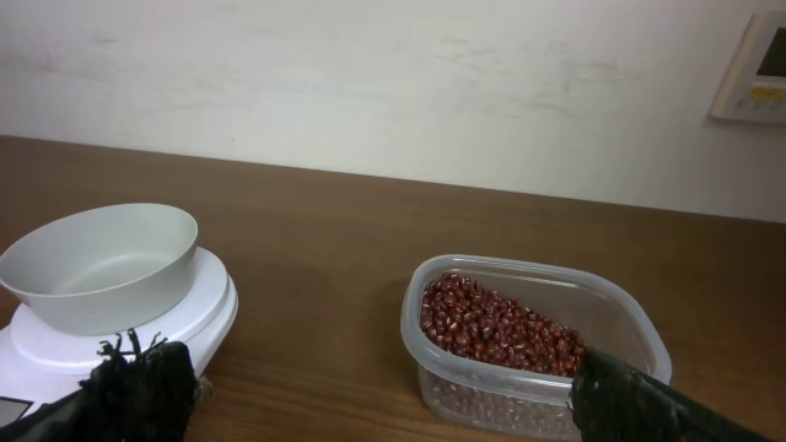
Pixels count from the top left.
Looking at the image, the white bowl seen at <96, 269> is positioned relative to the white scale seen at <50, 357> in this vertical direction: up.
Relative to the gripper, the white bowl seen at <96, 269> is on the left.
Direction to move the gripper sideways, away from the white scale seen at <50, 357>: right.
